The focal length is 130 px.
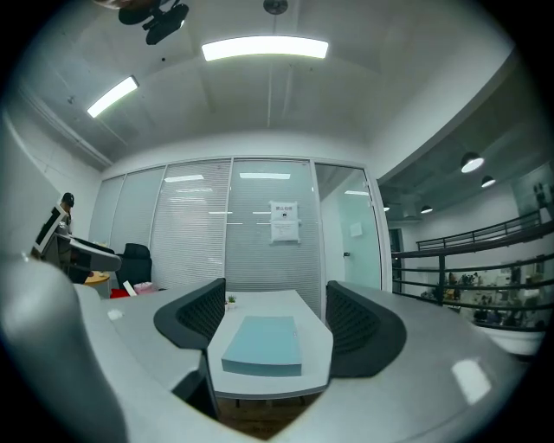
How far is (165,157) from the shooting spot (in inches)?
64.27

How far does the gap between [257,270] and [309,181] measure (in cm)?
124.8

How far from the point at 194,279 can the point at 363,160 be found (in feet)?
9.479

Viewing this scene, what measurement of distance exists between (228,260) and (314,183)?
1.391 meters

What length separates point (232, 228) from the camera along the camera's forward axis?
1.439 meters

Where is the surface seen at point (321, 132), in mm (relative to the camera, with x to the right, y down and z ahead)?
(736, -1379, 1833)

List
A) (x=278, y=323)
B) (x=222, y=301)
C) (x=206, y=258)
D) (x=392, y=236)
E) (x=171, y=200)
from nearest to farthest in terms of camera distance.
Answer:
(x=222, y=301)
(x=278, y=323)
(x=206, y=258)
(x=171, y=200)
(x=392, y=236)

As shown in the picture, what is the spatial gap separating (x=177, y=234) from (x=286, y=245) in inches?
51.89

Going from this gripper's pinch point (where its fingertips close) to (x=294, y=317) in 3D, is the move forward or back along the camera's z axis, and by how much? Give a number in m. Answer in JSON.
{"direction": "forward", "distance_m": 0.516}

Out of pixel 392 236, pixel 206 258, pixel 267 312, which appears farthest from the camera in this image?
pixel 392 236

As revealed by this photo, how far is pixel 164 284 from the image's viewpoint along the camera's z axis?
123.0 cm

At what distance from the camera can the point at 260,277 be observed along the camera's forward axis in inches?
52.70

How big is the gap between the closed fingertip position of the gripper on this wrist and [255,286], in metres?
1.402

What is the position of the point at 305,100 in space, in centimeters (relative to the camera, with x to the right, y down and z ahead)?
(50.5, -197.1, 173.2)

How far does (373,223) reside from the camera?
1.621 metres

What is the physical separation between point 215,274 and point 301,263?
0.966m

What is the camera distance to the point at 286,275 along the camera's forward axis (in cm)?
135.7

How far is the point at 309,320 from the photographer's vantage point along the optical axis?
57.7 centimetres

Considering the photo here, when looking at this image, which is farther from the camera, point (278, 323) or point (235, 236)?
point (235, 236)

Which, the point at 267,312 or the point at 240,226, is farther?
the point at 240,226

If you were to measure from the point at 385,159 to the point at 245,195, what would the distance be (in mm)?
2053

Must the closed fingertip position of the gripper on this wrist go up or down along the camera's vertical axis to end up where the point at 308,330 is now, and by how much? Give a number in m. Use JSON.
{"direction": "down", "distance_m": 0.464}

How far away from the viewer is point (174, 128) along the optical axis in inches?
69.65

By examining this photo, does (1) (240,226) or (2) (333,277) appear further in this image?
(2) (333,277)

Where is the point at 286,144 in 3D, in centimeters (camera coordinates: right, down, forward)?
(16.0, -105.6, 173.8)

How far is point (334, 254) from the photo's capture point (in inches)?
96.34

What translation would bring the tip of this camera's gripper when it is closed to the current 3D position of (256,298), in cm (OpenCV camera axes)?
(-14.5, 58.7, 83.4)
